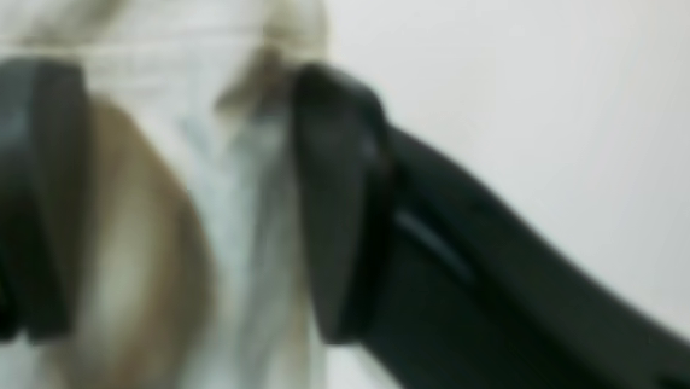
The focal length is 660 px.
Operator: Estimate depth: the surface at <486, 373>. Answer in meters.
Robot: The surface at <486, 373> sits about 0.075 meters away.
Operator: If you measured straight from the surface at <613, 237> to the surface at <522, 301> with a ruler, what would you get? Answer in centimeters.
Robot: Around 7.1 centimeters.
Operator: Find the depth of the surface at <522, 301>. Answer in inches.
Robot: It's roughly 2.7 inches from the lens.
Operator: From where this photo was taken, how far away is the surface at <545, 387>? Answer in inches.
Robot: Roughly 2.6 inches from the viewpoint.
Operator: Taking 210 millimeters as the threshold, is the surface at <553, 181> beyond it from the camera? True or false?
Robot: False
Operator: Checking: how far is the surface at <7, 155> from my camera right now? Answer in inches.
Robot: The surface at <7, 155> sits about 3.0 inches away.
